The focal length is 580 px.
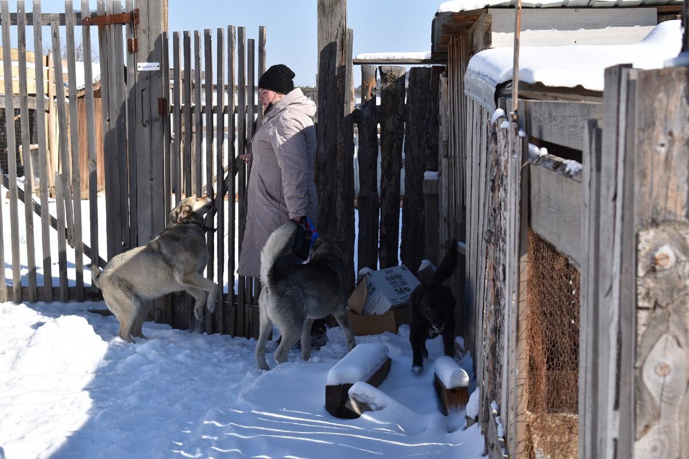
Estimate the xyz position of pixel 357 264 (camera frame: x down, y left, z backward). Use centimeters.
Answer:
(38, -15, -635)

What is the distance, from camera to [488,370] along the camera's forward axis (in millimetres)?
2883

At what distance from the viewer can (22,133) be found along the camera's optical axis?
628 centimetres

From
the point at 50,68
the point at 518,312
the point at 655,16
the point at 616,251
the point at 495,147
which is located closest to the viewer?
the point at 616,251

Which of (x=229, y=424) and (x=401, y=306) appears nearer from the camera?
(x=229, y=424)

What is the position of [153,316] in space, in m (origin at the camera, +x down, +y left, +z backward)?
(0.98, 2.14, -6.45)

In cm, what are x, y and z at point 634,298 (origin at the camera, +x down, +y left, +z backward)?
(15, -61, -122)

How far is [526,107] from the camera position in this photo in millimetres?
2350

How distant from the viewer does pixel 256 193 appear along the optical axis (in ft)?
17.6

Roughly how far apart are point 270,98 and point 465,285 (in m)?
2.43

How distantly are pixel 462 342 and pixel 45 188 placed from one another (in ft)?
15.2

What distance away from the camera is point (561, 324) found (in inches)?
94.9

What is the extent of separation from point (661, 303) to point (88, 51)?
605cm

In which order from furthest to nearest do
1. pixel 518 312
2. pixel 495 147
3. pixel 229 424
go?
1. pixel 229 424
2. pixel 495 147
3. pixel 518 312

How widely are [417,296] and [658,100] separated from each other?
3.66 metres

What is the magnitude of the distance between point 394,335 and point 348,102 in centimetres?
240

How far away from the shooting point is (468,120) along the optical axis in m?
4.43

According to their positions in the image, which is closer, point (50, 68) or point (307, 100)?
point (307, 100)

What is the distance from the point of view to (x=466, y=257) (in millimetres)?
4555

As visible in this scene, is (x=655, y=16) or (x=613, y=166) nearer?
(x=613, y=166)

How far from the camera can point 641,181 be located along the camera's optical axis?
1.22m

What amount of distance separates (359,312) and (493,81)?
342 centimetres

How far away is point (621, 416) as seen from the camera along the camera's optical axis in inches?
50.2
